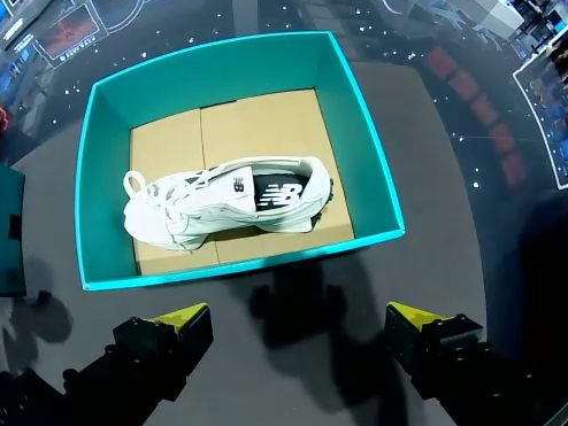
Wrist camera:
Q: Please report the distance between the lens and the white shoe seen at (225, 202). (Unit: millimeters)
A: Around 264 mm.
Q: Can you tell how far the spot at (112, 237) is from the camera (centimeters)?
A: About 28.7 cm.
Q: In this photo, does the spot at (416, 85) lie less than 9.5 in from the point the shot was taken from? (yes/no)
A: No.
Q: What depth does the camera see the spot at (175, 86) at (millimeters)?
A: I'd estimate 323 mm.
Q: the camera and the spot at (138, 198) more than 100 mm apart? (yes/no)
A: Yes.
